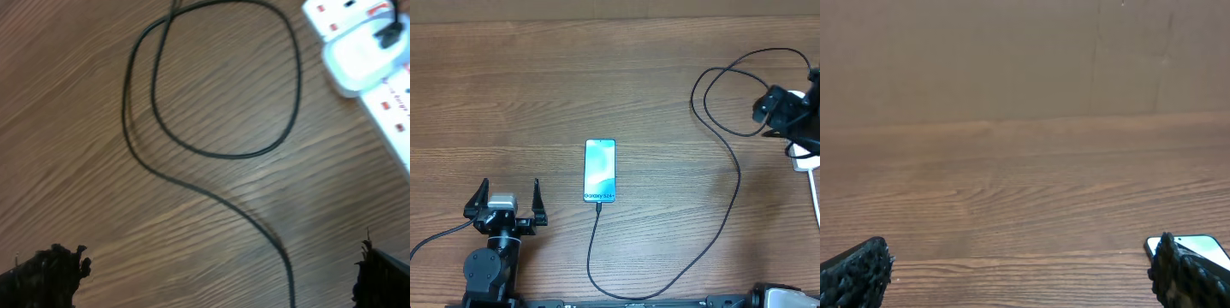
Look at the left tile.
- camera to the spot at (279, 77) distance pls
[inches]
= 11.9
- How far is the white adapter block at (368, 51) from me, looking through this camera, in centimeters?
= 22.2
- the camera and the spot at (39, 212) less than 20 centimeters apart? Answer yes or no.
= no
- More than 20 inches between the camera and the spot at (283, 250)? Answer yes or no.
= no
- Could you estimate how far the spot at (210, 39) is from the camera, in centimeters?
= 33.2
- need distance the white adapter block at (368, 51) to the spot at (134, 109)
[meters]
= 0.255
